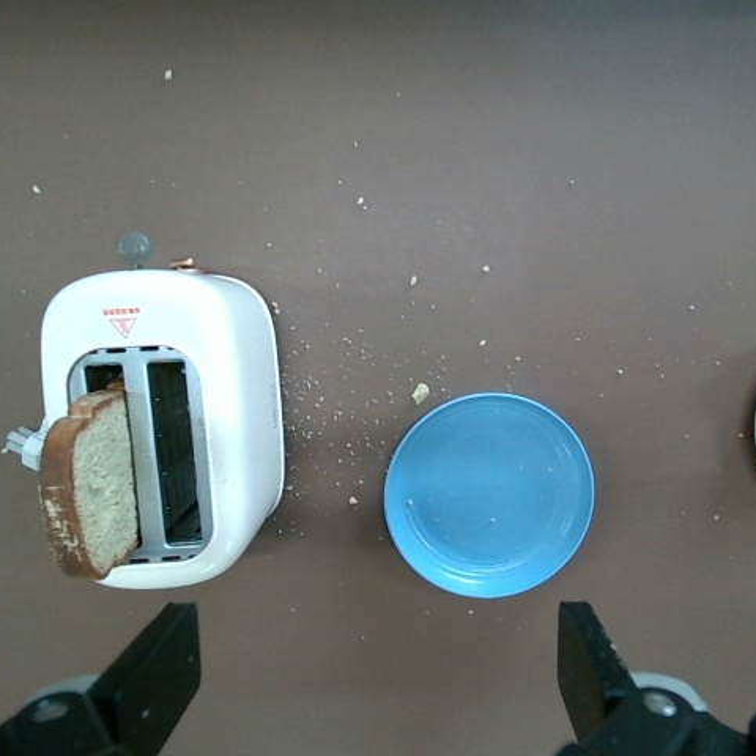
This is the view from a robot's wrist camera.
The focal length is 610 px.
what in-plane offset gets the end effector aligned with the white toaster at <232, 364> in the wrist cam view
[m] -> Aligning the claw with the white toaster at <232, 364> in the gripper frame takes 0.118 metres to the left and 0.054 metres up.
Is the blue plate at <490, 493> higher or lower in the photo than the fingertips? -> In the photo, the blue plate at <490, 493> appears higher than the fingertips.
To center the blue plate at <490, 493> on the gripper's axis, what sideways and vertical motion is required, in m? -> In the gripper's frame, pointing the fingers straight at the blue plate at <490, 493> calls for a shift of 0.078 metres to the right and 0.080 metres down.
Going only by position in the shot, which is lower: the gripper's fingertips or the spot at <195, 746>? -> The spot at <195, 746> is lower in the shot.
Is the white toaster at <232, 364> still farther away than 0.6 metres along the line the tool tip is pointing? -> No
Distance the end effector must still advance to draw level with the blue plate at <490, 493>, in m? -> The forward distance from the fingertips along the tool axis to the blue plate at <490, 493> is 0.419 metres.
